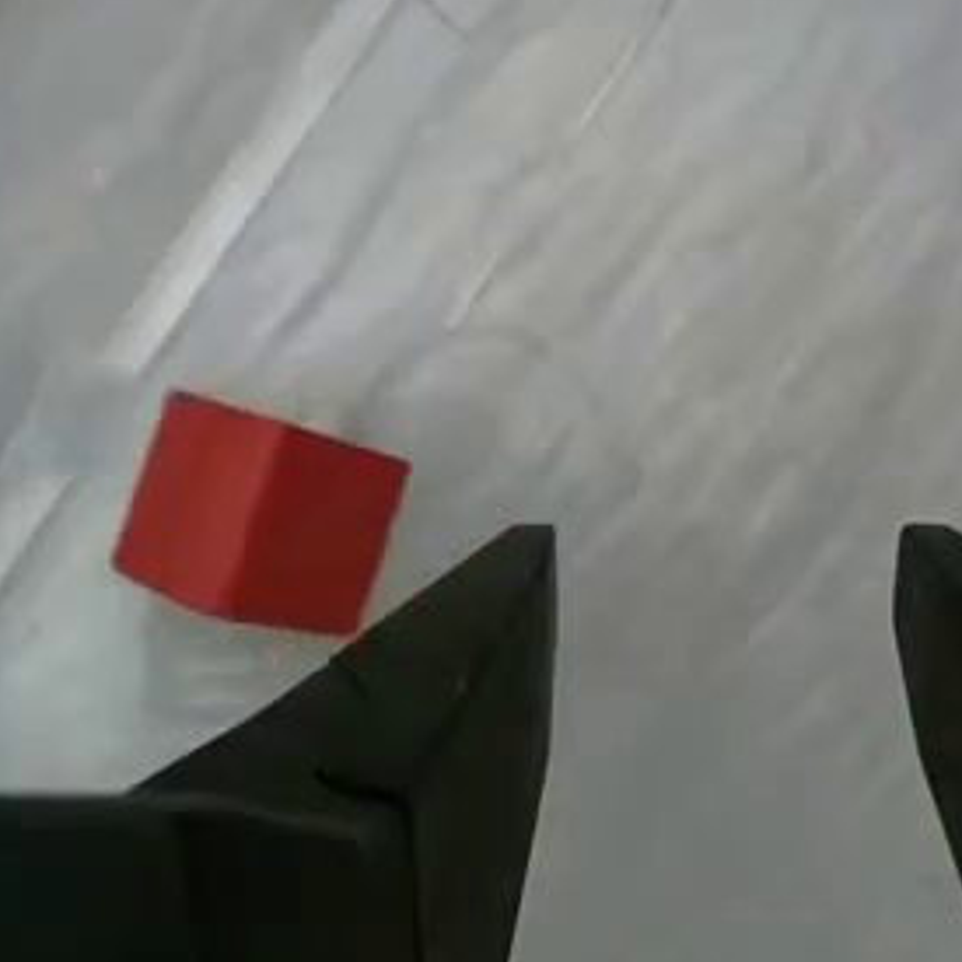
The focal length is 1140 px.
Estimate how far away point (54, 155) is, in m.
0.19
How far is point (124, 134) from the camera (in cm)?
18.8
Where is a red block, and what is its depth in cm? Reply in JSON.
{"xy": [267, 501], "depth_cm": 16.8}
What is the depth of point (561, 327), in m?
0.20
